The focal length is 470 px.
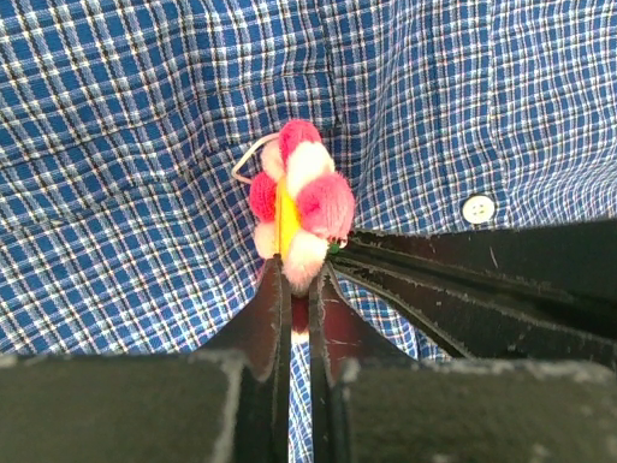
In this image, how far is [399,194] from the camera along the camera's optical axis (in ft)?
0.56

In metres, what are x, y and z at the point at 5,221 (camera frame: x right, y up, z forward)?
(-0.076, 0.002, 0.117)

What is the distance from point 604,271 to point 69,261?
12.9 centimetres

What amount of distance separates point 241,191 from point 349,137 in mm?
38

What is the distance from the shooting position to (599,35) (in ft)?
0.61

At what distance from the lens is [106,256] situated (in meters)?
0.13

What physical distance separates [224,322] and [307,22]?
9.7 cm

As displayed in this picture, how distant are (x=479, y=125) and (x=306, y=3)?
0.280ft

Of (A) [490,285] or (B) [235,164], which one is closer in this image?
(A) [490,285]

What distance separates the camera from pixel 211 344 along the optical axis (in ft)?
0.28

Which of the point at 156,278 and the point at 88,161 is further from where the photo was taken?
the point at 156,278

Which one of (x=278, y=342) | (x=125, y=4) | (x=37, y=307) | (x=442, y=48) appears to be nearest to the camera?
(x=278, y=342)

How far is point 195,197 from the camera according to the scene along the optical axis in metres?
0.14

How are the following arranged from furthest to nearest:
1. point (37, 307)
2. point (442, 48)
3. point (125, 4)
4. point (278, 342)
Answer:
point (442, 48), point (37, 307), point (125, 4), point (278, 342)

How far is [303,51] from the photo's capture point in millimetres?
133

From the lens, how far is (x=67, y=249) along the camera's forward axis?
128mm

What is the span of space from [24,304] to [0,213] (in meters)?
0.03

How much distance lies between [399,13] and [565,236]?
8.3cm

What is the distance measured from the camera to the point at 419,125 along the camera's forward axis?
0.16m

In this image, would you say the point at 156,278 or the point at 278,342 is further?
the point at 156,278

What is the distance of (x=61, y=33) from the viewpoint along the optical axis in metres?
0.10

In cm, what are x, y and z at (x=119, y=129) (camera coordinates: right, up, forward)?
(-4.8, 2.6, 11.9)

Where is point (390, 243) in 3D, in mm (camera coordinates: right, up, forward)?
(23, -3, 135)
